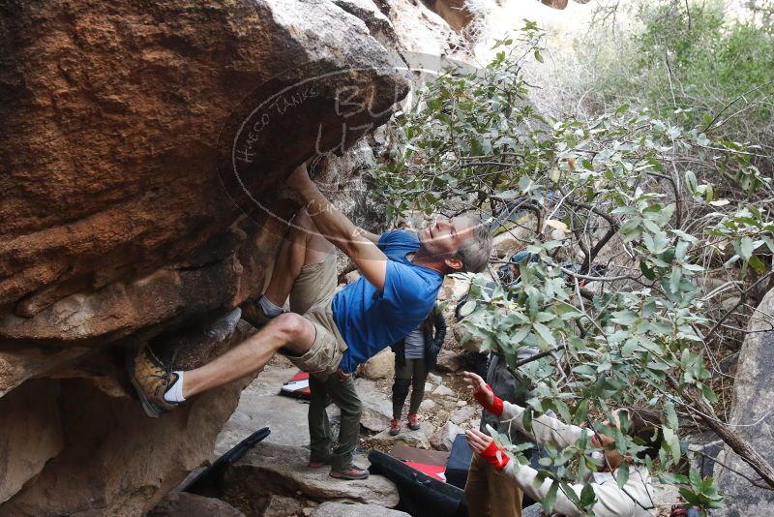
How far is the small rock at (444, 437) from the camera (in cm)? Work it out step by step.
Edge pixels: (456, 424), (435, 448)
Actual size ~ 26.6 cm
Apparent size = sqrt((456 - 435)**2 + (448 - 424)**2) = 32 px
Focal length ~ 690 px
Depth = focal length * actual size / apparent size = 690 * 26.6 / 32 = 573.6 cm
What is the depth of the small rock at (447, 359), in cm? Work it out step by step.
Edge pixels: (436, 362), (460, 362)
Actual size ~ 27.0 cm
Apparent size = 460 - 436 = 24 px
Depth = focal length * actual size / apparent size = 690 * 27.0 / 24 = 776.2 cm
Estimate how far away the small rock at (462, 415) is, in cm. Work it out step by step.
Edge pixels: (449, 420), (478, 409)
Actual size ~ 29.2 cm
Apparent size = sqrt((478 - 449)**2 + (420 - 409)**2) = 31 px
Depth = focal length * actual size / apparent size = 690 * 29.2 / 31 = 649.9 cm
